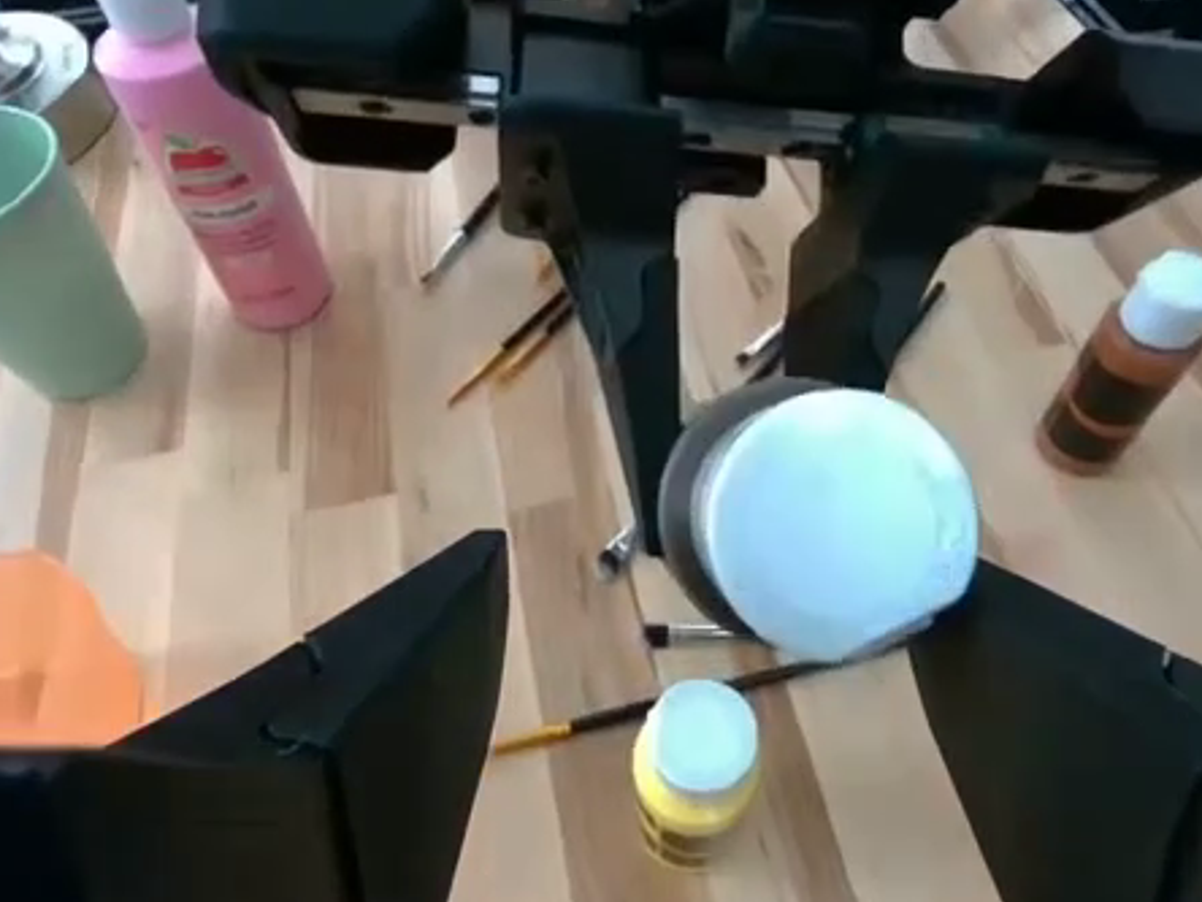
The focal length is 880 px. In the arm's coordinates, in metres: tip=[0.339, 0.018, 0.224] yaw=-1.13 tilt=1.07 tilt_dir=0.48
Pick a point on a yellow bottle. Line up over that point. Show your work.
Yellow bottle: at (694, 754)
Where the gripper would land: (712, 592)
Offset right in the image ~ -0.004 m
Offset up in the image ~ 0.023 m (as if seen from straight overhead; perspective puts the point's pixel below the landing spot)
Image right, in the arm's axes = (cos(yaw), sin(yaw)) = (cos(-1.13), sin(-1.13)) = (0.427, -0.904)
Image up, in the arm's axes = (-sin(yaw), cos(yaw)) = (0.904, 0.427)
Move = offset right * image right + offset up * image up = -0.004 * (0.427, -0.904) + 0.023 * (0.904, 0.427) = (0.019, 0.013) m
New position = tip + move = (0.339, 0.018) + (0.019, 0.013) = (0.358, 0.031) m
Distance to move = sqrt(0.019**2 + 0.013**2) = 0.023 m
Lined up before moving (within 0.02 m)? 0.023 >= 0.02, so no
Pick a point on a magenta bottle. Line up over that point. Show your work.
Magenta bottle: at (207, 142)
Where the gripper would land: (712, 592)
Offset right in the image ~ -0.181 m
Offset up in the image ~ 0.250 m
Image right, in the arm's axes = (cos(yaw), sin(yaw)) = (cos(-1.13), sin(-1.13)) = (0.427, -0.904)
Image up, in the arm's axes = (-sin(yaw), cos(yaw)) = (0.904, 0.427)
Move = offset right * image right + offset up * image up = -0.181 * (0.427, -0.904) + 0.250 * (0.904, 0.427) = (0.149, 0.270) m
New position = tip + move = (0.339, 0.018) + (0.149, 0.270) = (0.488, 0.288) m
Distance to move = sqrt(0.149**2 + 0.270**2) = 0.308 m
Lined up before moving (within 0.02 m)? 0.308 >= 0.02, so no
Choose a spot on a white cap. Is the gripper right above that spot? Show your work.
White cap: at (1181, 291)
Where the gripper would land: (712, 592)
Offset right in the image ~ 0.164 m
Offset up in the image ~ 0.170 m
Image right, in the arm's axes = (cos(yaw), sin(yaw)) = (cos(-1.13), sin(-1.13)) = (0.427, -0.904)
Image up, in the arm's axes = (-sin(yaw), cos(yaw)) = (0.904, 0.427)
Move = offset right * image right + offset up * image up = 0.164 * (0.427, -0.904) + 0.170 * (0.904, 0.427) = (0.224, -0.076) m
New position = tip + move = (0.339, 0.018) + (0.224, -0.076) = (0.563, -0.058) m
Distance to move = sqrt(0.224**2 + (-0.076)**2) = 0.237 m
Lined up (within 0.02 m)? 0.237 >= 0.02, so no
